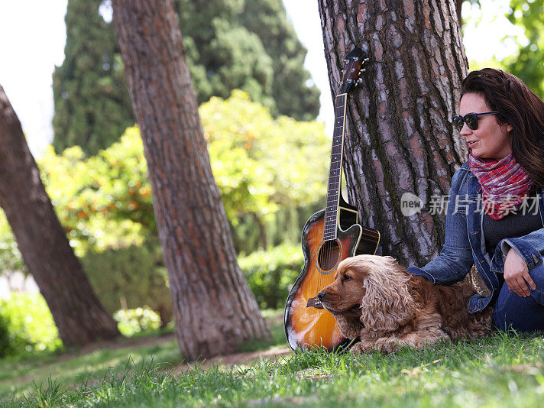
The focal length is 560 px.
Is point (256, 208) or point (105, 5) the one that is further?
point (105, 5)

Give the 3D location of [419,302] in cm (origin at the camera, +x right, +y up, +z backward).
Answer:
(75, -50, -286)

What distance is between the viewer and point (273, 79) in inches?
947

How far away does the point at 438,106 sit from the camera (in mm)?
3485

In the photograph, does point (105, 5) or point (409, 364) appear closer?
point (409, 364)

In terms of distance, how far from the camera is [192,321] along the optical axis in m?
5.85

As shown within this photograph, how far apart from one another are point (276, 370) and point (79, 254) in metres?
14.2

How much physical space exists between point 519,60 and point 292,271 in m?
6.17

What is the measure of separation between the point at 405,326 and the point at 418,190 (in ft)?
3.21

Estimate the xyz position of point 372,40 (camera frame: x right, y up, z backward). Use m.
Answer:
(0.63, 1.02, -3.52)

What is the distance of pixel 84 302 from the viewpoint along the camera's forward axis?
355 inches

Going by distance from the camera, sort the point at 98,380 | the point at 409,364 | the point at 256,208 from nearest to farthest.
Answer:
the point at 409,364 < the point at 98,380 < the point at 256,208

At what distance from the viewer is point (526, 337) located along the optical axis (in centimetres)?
281

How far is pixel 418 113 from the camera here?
137 inches

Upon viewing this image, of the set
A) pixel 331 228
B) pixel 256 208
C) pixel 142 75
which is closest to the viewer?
pixel 331 228

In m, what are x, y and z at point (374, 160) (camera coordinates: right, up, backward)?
(0.65, 0.28, -3.56)

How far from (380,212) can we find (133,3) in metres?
4.04

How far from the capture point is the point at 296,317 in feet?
11.3

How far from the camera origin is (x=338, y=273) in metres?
2.91

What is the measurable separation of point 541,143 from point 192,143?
3931mm

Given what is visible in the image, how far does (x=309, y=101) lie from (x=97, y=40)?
9013mm

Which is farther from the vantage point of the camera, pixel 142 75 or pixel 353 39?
pixel 142 75

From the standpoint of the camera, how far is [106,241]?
49.0ft
